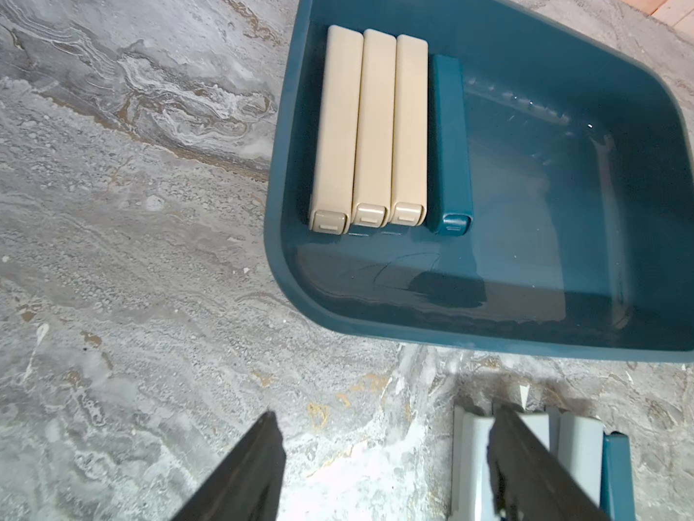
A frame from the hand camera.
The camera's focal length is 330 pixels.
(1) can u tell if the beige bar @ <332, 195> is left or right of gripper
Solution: left
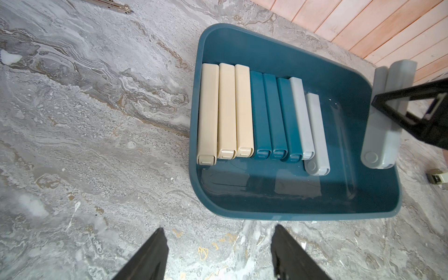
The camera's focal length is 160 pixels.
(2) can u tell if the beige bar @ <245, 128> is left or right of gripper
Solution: right
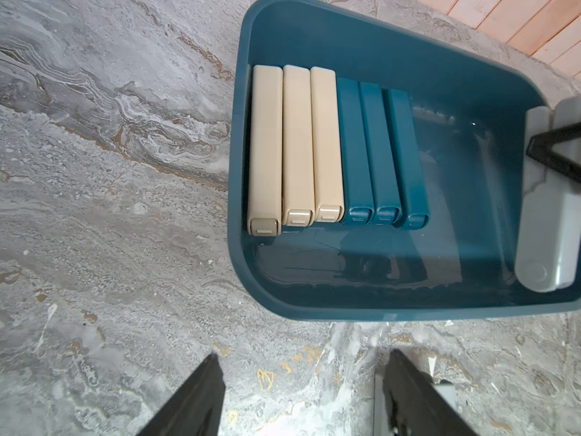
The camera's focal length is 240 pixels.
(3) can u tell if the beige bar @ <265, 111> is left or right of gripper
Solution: left
